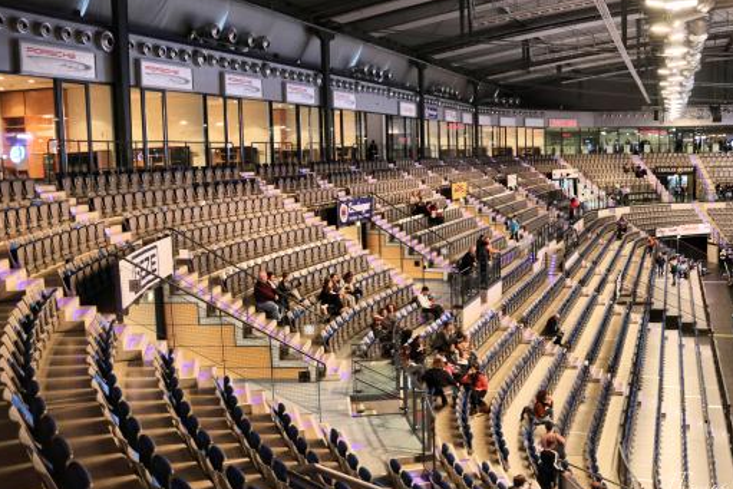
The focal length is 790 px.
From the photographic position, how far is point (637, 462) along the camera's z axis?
1211 cm

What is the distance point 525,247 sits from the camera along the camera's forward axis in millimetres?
21250

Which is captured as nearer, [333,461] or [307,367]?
[333,461]

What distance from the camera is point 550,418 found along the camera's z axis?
11.2 metres

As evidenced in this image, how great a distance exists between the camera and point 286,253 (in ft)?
45.2

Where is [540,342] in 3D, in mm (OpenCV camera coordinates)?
(3307, 1858, 15021)

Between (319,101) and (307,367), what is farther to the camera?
(319,101)

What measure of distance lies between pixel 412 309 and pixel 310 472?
31.3 ft

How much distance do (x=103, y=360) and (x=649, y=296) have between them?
19.2 meters

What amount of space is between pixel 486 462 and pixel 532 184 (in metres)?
27.0

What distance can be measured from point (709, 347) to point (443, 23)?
12595mm

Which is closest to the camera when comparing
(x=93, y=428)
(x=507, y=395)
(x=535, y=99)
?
(x=93, y=428)

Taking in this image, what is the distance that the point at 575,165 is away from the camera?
42.1 m

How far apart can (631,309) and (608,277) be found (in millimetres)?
2321

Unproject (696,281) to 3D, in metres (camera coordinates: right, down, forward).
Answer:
(12.77, 1.44, 30.32)

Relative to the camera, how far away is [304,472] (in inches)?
157

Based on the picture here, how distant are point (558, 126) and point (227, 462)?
3934cm

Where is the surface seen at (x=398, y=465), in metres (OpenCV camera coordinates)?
(0.29, 2.04, 7.34)

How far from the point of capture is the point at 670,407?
607 inches

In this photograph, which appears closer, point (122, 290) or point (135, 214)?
point (122, 290)

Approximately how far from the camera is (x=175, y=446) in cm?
634

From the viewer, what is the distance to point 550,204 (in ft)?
106

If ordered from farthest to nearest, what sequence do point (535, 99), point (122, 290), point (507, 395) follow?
point (535, 99) > point (507, 395) > point (122, 290)
